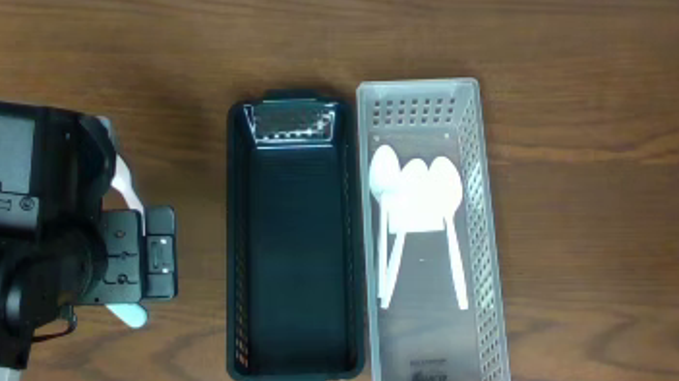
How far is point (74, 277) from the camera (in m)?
0.532
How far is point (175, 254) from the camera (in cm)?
61.5
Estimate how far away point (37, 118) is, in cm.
47.4
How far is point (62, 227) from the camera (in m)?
0.547
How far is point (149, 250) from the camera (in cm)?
61.6
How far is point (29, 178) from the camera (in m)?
0.474
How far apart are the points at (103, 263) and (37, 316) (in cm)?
13.6
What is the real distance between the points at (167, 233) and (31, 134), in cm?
16.6
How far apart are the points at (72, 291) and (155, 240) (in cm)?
8.9
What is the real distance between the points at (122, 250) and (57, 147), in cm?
11.9
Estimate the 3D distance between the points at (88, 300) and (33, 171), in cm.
14.6
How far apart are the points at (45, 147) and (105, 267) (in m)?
0.125
